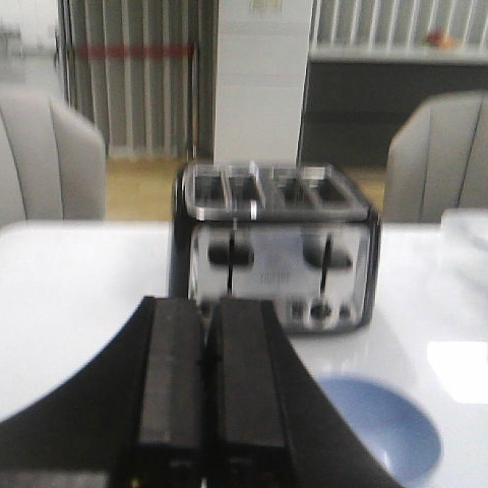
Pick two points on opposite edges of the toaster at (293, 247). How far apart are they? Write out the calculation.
Physical span ≈ 24.8 cm
Opposite edges: (170, 242), (378, 252)
Apparent span = √((378 − 170)² + (252 − 242)²) = 208 px
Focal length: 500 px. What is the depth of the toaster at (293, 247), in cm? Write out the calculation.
Distance = focal length × physical span / apparent span = 500 × 24.8 / 208 = 59.6 cm
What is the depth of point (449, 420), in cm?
52.3
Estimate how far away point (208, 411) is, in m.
0.09
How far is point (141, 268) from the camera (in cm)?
81.1
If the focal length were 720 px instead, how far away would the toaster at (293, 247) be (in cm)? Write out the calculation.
Distance = focal length × physical span / apparent span = 720 × 24.8 / 208 = 85.8 cm
